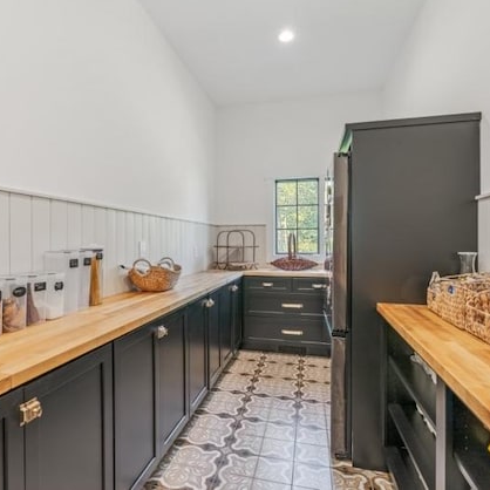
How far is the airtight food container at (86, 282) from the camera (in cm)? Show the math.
Edges: (86, 249), (85, 307)
Real size ~ 30.1 cm
Size in the image = sqrt((86 - 85)**2 + (307 - 249)**2) = 58 px
Focal length ~ 360 px
Depth = focal length * real size / size in the image = 360 * 30.1 / 58 = 186.8 cm
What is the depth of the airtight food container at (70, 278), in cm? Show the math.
Edges: (65, 250), (65, 313)
Real size ~ 30.4 cm
Size in the image = 313 - 250 = 63 px
Depth = focal length * real size / size in the image = 360 * 30.4 / 63 = 173.7 cm
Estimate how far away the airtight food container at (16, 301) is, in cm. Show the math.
Edges: (14, 276), (14, 331)
Real size ~ 21.0 cm
Size in the image = 331 - 276 = 55 px
Depth = focal length * real size / size in the image = 360 * 21.0 / 55 = 137.5 cm
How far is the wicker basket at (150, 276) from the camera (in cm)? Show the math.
Edges: (126, 276), (180, 273)
Real size ~ 36.1 cm
Size in the image = sqrt((180 - 126)**2 + (276 - 273)**2) = 54 px
Depth = focal length * real size / size in the image = 360 * 36.1 / 54 = 240.7 cm
